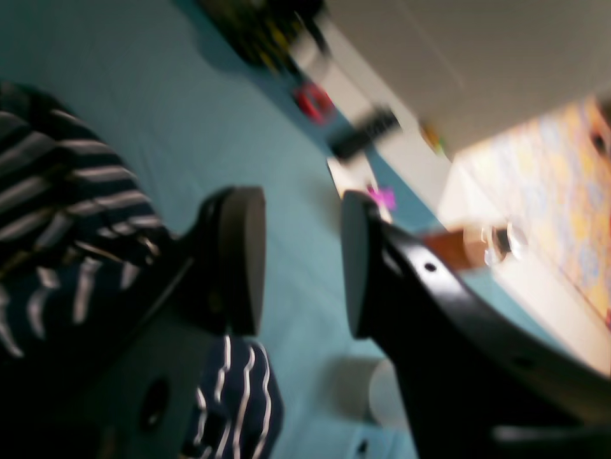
How far is point (450, 261) from me, looking through this camera? Tell me briefly.
Point (450, 261) has a depth from the camera of 40.2 centimetres.
Let me know the depth of point (539, 207). Tell me briefly.
The photo places point (539, 207) at a depth of 84.8 centimetres.
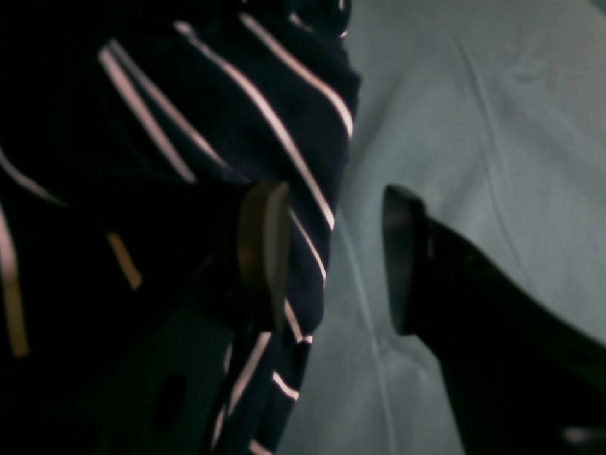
How far is point (514, 39) from me, looking through this camera? Tell me briefly.
Point (514, 39) has a depth from the camera of 28.0 centimetres.
Let me know the depth of point (353, 278). Tell me briefly.
The photo places point (353, 278) at a depth of 20.9 centimetres.
